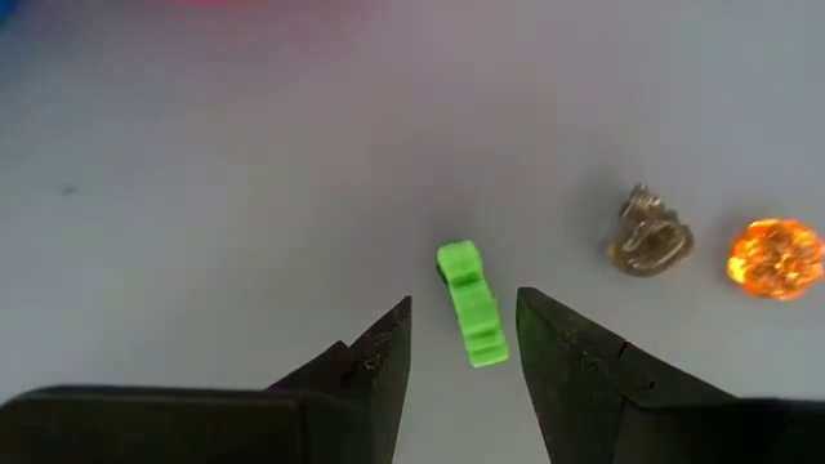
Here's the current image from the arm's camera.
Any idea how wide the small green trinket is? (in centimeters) 1.2
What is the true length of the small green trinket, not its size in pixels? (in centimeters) 3.6
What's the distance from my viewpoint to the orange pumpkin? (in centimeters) 12.3
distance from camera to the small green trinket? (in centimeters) 11.4
